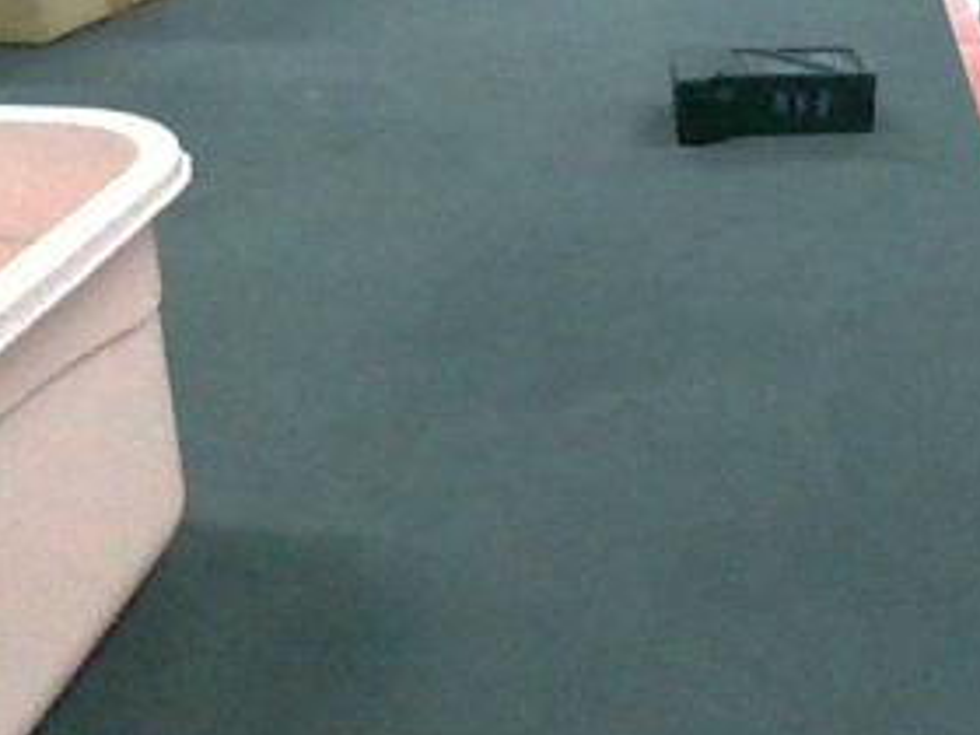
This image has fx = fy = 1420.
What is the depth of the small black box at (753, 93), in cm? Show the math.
Real span ≈ 13.9 cm
Edge pixels: (670, 100), (876, 83)
Apparent span = sqrt((876 - 670)^2 + (100 - 83)^2) = 207 px
Depth = focal length * real span / apparent span = 1420 * 13.9 / 207 = 95.4 cm
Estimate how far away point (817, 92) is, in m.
0.944
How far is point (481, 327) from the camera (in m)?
0.690
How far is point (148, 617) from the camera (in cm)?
47.8
